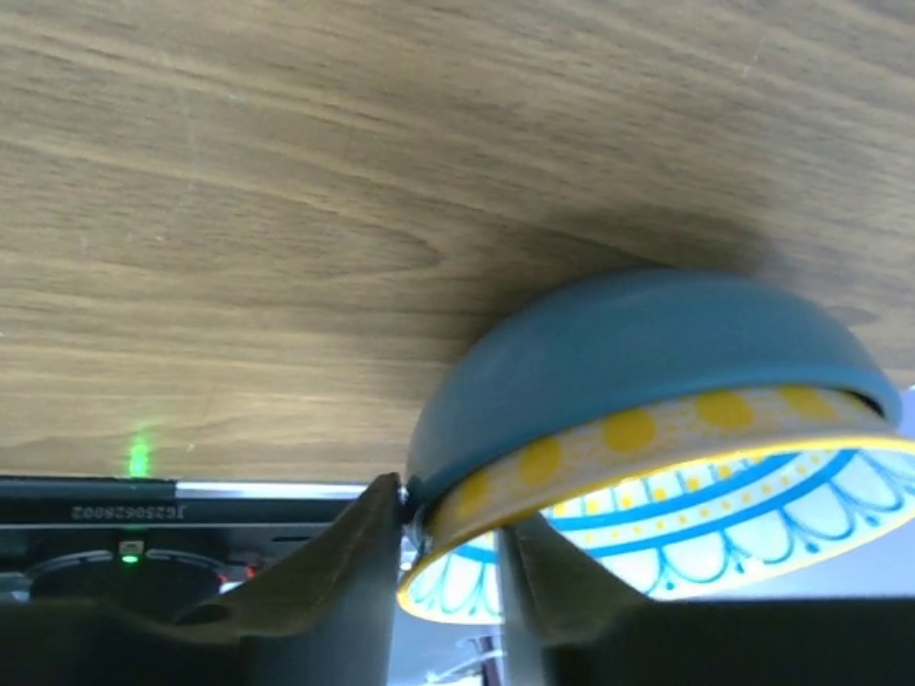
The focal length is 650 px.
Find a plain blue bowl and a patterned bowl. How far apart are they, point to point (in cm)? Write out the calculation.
Plain blue bowl: pixel (617, 340), depth ≈ 12.0 cm
Patterned bowl: pixel (701, 492), depth ≈ 19.8 cm
Gap in the image plane ≈ 5.8 cm
Depth gap = 19.8 - 12.0 = 7.8 cm
Distance = √(gap in the image plane² + depth gap²) = √(5.8² + 7.8²) = 9.7 cm
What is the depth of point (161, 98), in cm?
9.7
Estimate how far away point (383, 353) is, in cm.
16.5
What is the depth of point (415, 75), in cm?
10.1
